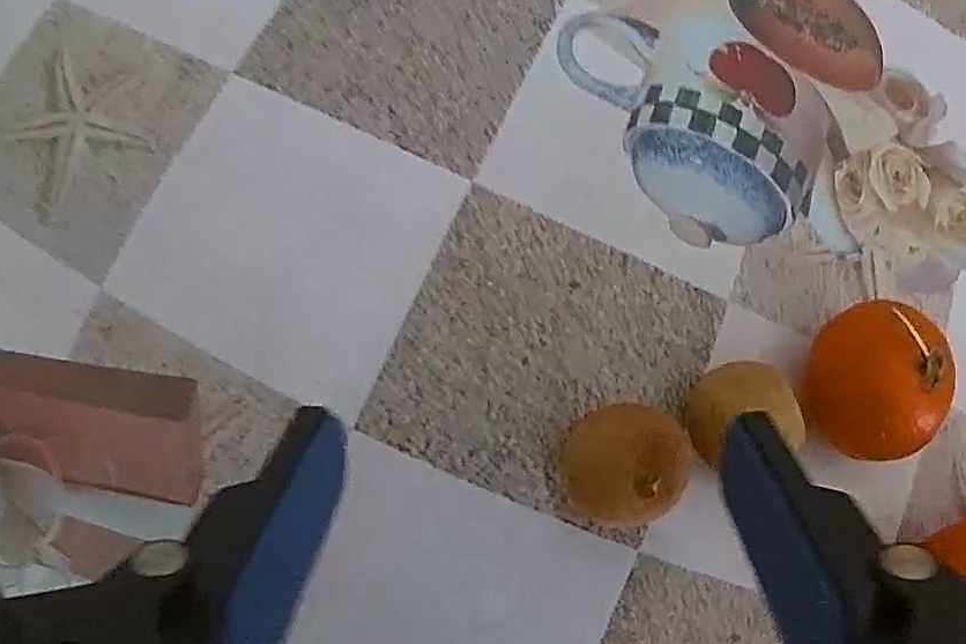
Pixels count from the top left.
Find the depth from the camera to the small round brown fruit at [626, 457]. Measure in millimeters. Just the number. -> 127
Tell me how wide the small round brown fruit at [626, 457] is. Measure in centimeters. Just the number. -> 2.6
